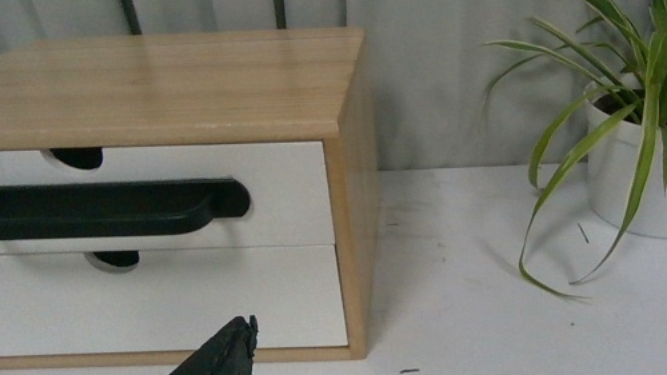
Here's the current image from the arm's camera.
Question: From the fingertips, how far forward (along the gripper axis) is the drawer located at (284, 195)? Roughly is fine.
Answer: 227mm

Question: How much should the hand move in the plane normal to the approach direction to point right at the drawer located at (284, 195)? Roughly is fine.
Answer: left by 87mm / down by 102mm

